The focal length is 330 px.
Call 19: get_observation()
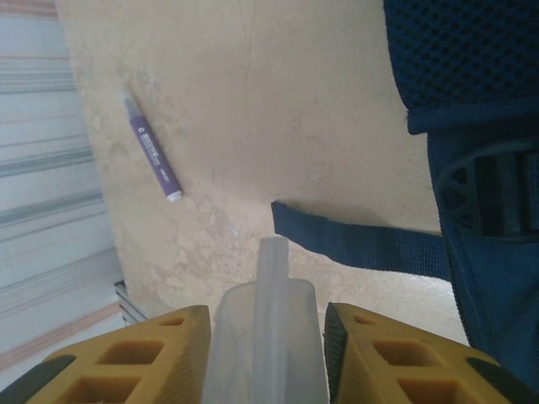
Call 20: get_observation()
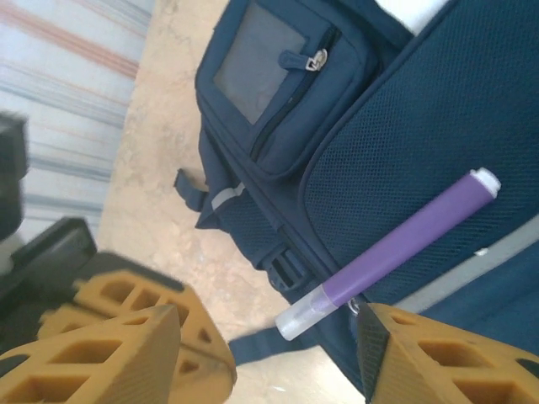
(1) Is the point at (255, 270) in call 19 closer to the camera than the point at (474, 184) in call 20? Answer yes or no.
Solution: No
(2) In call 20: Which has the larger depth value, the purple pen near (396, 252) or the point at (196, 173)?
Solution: point at (196, 173)
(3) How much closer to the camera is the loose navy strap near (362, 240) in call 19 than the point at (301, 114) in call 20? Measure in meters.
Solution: 0.043
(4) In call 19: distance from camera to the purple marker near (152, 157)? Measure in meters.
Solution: 0.341
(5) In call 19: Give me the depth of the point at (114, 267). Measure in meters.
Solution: 0.617
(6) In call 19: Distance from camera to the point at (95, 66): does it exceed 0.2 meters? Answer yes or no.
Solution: Yes
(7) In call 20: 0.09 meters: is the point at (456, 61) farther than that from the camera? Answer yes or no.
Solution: Yes
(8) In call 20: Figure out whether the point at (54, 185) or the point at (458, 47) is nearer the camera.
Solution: point at (458, 47)
